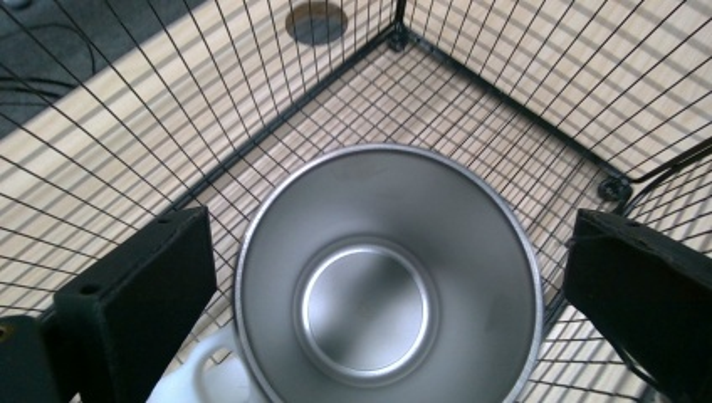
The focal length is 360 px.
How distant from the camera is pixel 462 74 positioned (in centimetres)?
26.4

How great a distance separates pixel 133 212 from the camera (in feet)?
0.74

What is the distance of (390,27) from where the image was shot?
273 millimetres

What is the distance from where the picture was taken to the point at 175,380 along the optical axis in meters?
0.19

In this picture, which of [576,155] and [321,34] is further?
[321,34]

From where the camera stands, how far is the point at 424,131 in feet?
0.81

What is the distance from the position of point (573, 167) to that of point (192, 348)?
0.843ft

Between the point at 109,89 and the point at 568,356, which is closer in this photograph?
the point at 568,356

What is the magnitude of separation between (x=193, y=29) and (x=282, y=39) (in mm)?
72

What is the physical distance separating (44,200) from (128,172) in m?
0.05

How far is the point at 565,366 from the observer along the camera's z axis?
0.639ft

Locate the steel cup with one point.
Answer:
(383, 284)

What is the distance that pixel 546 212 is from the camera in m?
0.23

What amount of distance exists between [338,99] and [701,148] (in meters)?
0.21

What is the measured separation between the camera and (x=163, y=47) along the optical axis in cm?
27.7

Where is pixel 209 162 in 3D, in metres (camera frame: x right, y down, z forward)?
(-0.096, -0.025, 0.239)

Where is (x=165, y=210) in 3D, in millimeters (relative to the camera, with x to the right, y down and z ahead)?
(-116, 6, 223)
